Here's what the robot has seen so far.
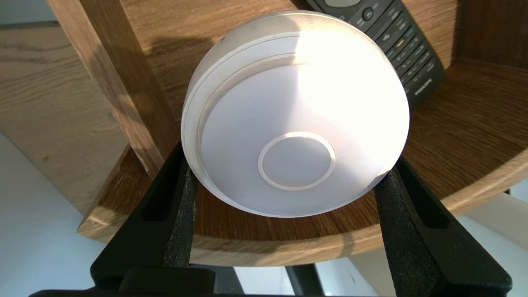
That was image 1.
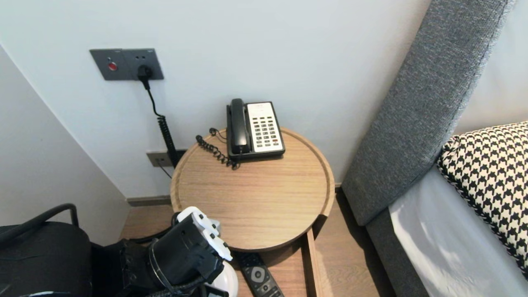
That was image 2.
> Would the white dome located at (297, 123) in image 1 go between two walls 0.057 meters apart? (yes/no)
no
